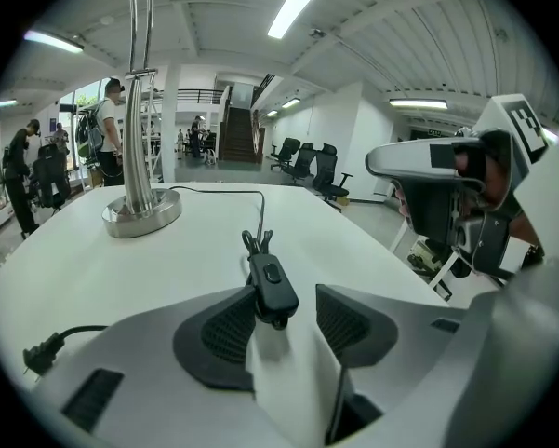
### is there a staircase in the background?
yes, there is

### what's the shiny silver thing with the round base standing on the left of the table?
it's a metal stand or lamp base with upright poles.

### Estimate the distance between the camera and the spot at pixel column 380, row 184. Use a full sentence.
The spot at pixel column 380, row 184 lies at roughly 3.46 m from the camera.

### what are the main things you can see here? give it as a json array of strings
["white table", "gripper fingers", "black cord with a switch", "power plug", "metal pole with a round base", "office chairs", "people", "staircase", "ceiling lights"]

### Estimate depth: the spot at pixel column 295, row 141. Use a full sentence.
Measured from the camera, the spot at pixel column 295, row 141 is 3.77 m away.

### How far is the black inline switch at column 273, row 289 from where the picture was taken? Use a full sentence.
From the lens, the black inline switch at column 273, row 289 is about 0.10 m away.

